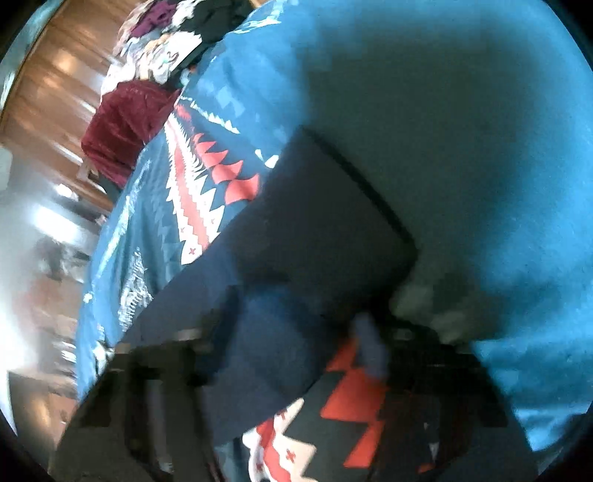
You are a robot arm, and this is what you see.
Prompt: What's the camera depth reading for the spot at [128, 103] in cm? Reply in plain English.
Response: Maybe 85 centimeters.

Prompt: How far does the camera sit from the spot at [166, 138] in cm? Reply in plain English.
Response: Approximately 55 centimeters.

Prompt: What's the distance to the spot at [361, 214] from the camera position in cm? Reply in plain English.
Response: Roughly 9 centimeters.

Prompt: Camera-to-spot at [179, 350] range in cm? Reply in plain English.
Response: Around 7 centimeters.

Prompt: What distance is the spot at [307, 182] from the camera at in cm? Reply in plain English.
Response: It's 11 centimeters away.

